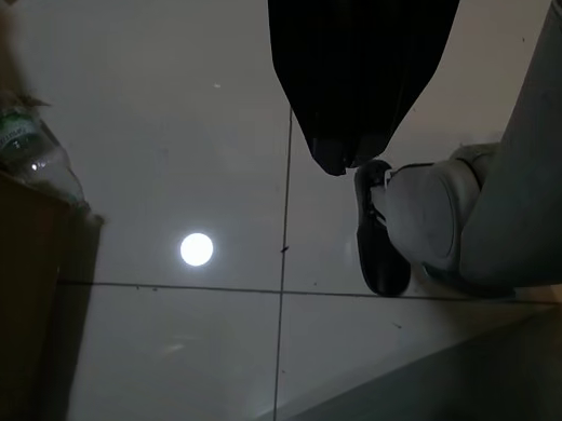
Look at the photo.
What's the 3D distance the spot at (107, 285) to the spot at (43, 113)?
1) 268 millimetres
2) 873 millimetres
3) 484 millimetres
1)
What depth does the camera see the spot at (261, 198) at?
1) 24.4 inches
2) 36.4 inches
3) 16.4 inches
1)
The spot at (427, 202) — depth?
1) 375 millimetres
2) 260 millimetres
2)
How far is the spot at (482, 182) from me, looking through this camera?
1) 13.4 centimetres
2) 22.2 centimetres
2)
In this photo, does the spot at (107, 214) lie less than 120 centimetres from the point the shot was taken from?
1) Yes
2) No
1)
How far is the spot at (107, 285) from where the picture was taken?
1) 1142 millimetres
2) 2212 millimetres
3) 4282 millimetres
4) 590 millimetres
4)
